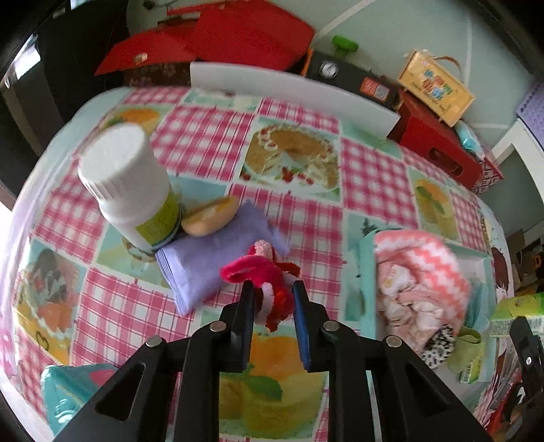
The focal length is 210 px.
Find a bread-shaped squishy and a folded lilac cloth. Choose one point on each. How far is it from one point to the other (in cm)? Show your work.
Bread-shaped squishy: at (211, 217), depth ≈ 15.7 cm
Folded lilac cloth: at (211, 261), depth ≈ 16.0 cm
Gap in the image plane ≈ 3.5 cm
Depth gap = 16.0 - 15.7 = 0.3 cm
Distance = sqrt(gap in the image plane^2 + depth gap^2) = sqrt(3.5^2 + 0.3^2) = 3.5 cm
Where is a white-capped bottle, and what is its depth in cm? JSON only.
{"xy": [133, 183], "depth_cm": 9.9}
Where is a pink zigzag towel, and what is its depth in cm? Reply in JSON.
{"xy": [438, 251], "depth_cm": 14.2}
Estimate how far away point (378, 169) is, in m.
0.261
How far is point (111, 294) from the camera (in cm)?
14.6
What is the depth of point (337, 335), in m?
0.072
